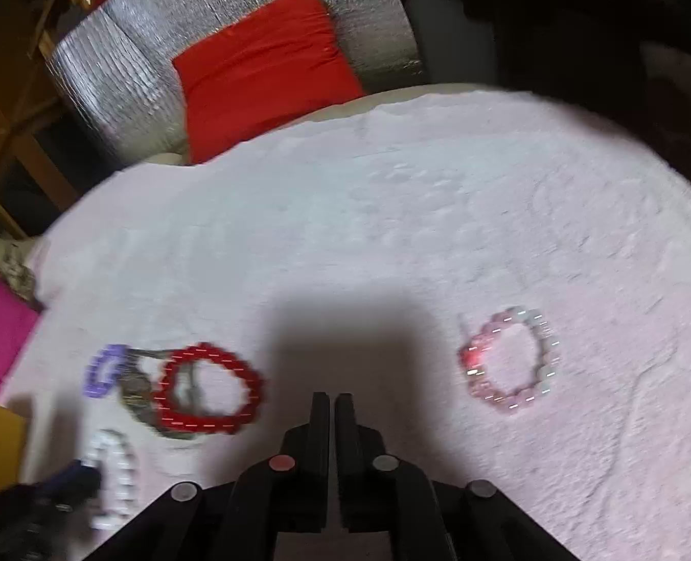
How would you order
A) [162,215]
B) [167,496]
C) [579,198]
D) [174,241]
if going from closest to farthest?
1. [167,496]
2. [579,198]
3. [174,241]
4. [162,215]

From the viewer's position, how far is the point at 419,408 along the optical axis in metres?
0.12

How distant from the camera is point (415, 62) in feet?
2.24

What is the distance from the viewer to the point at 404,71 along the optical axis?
0.70 meters

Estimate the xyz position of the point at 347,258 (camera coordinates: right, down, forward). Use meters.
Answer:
(0.001, -0.013, 0.187)

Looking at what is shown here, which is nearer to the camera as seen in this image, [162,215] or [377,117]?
[377,117]

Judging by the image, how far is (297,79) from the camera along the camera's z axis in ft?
1.79

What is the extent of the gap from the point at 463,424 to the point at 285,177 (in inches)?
10.26

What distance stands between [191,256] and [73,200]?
86.3 centimetres

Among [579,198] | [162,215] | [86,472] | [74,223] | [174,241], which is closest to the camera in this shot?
[86,472]

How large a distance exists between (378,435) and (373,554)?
52 mm

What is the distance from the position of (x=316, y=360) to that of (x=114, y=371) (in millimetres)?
157

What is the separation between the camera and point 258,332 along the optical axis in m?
0.17

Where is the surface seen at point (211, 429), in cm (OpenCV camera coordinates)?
(-6.5, 7.1, 13.0)

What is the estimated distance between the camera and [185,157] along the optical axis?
60.0 cm

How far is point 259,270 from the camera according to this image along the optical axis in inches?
8.03

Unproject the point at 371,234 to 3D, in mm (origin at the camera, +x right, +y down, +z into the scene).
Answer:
(16, -29, 195)

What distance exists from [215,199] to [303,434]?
0.30m

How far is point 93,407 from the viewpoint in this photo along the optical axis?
17.1 centimetres

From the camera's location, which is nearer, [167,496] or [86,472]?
[167,496]

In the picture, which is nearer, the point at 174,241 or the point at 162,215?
the point at 174,241

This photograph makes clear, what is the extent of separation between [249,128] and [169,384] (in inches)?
22.34

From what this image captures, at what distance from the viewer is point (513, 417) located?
104 mm
